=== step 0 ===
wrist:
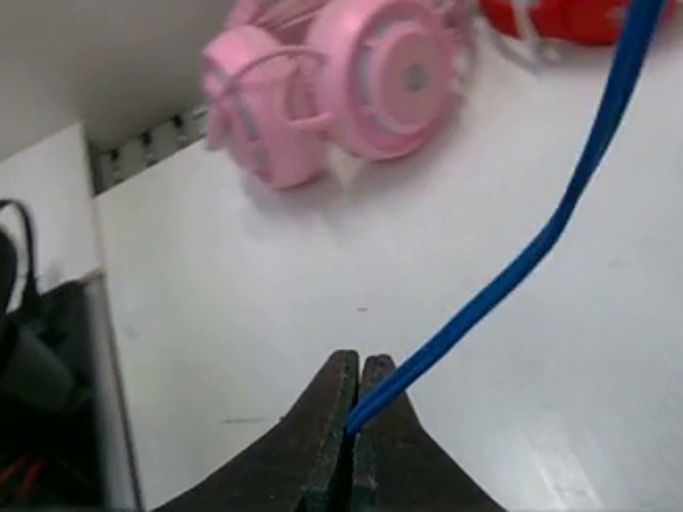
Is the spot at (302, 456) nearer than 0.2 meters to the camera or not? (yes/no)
Yes
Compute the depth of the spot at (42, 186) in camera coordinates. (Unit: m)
0.654 meters
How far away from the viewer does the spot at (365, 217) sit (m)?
0.502 meters
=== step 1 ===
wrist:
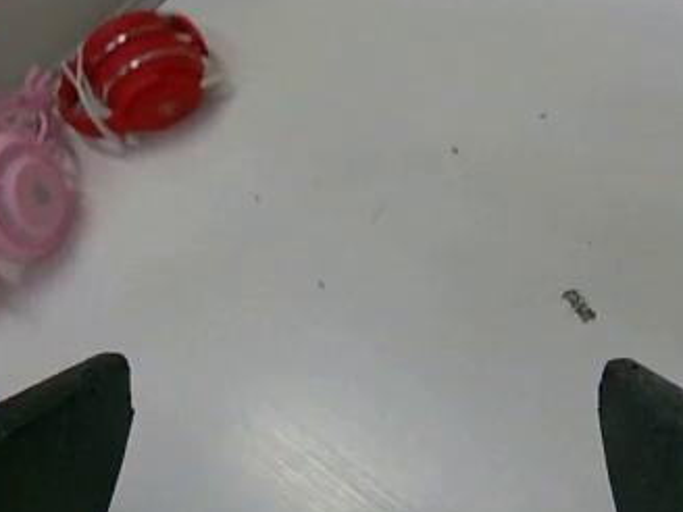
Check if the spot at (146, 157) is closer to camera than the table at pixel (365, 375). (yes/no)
No
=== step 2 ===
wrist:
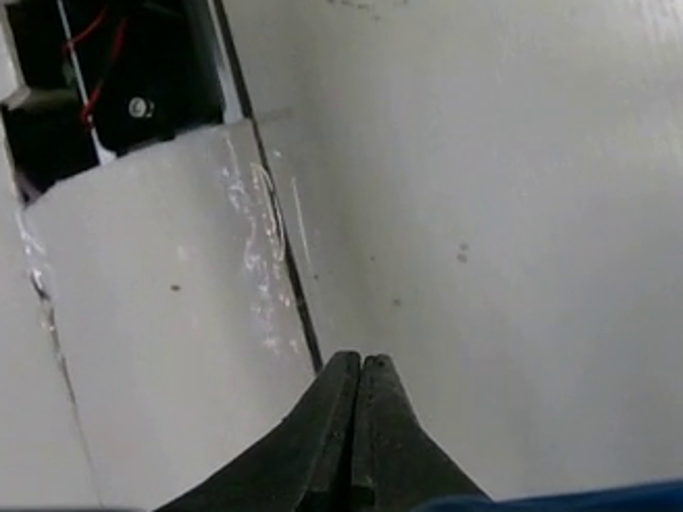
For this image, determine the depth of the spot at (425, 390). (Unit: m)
0.384 meters
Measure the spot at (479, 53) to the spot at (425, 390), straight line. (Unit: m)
0.157 meters
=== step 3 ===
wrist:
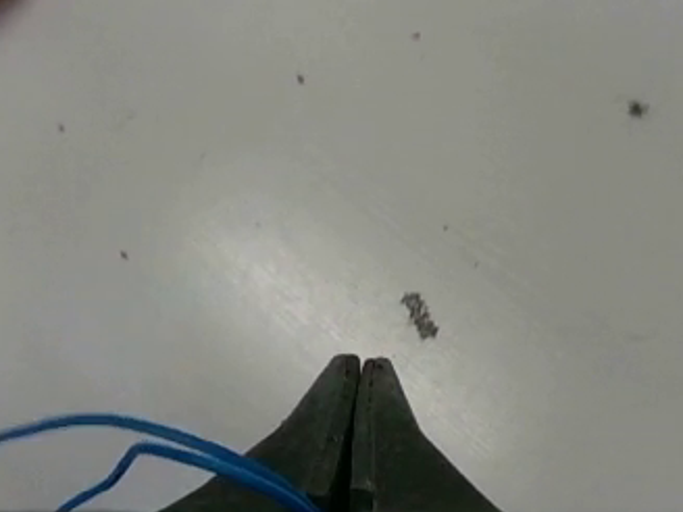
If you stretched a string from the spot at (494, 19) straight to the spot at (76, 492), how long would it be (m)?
0.371 meters
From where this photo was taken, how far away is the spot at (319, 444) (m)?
0.099 meters
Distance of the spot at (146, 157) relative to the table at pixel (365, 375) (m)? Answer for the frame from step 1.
0.310 meters
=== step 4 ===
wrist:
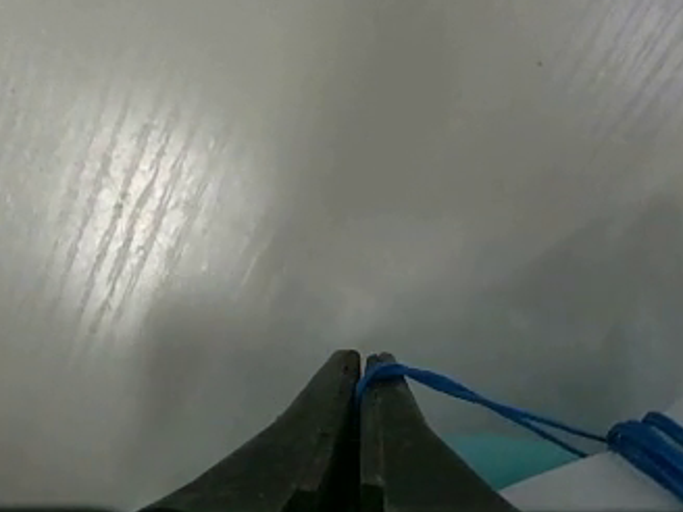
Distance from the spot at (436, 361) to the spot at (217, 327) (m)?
0.051 meters
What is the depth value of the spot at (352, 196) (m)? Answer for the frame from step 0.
0.519 meters
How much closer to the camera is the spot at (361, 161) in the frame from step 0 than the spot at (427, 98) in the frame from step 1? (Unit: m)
0.155 meters
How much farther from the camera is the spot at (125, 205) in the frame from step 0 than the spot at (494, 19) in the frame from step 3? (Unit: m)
0.115 meters
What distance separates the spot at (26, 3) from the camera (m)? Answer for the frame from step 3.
0.598 meters
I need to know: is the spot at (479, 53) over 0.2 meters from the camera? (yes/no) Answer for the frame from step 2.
Yes
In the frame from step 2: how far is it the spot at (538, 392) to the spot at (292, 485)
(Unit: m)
0.296 meters
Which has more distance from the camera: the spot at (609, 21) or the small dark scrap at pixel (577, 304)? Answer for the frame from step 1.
The spot at (609, 21)
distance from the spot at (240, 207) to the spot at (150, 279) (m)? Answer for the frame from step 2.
0.065 meters
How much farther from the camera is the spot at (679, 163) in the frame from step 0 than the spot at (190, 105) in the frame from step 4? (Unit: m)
0.269 meters
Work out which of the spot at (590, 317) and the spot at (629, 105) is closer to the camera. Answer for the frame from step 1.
The spot at (590, 317)
